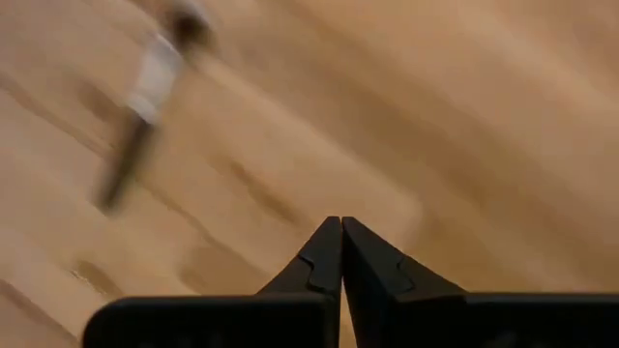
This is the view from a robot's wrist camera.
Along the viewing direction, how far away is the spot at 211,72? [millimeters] About 185 millimeters.
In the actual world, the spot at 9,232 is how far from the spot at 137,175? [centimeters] approx 11.6 centimeters
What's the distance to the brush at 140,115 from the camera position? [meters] About 0.196 meters from the camera.
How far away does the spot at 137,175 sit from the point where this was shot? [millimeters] 200 millimeters.
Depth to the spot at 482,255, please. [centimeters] The depth is 17.0 centimeters.
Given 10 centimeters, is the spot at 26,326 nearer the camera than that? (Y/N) N.
